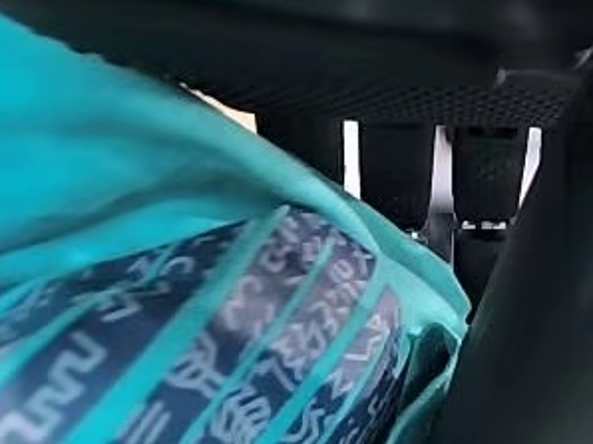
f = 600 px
How much distance separates the camera from the surface at (576, 443) in cm? -> 6.0
Depth of the surface at (498, 194) from the viewer in cm? -> 13.2
how far is the surface at (132, 28) from the surface at (554, 243) in real life
(Unit: cm) -> 4.8
Say how far the surface at (566, 243) is from the surface at (170, 439). (Unit: cm) -> 5.5
Find which of the surface at (566, 243) and the surface at (170, 439) lies farther from the camera. -> surface at (170, 439)
For this image, determine the depth of the surface at (132, 28). (Unit: cm) -> 6.8
please estimate depth for the surface at (566, 295)
(Unit: cm) -> 5.6
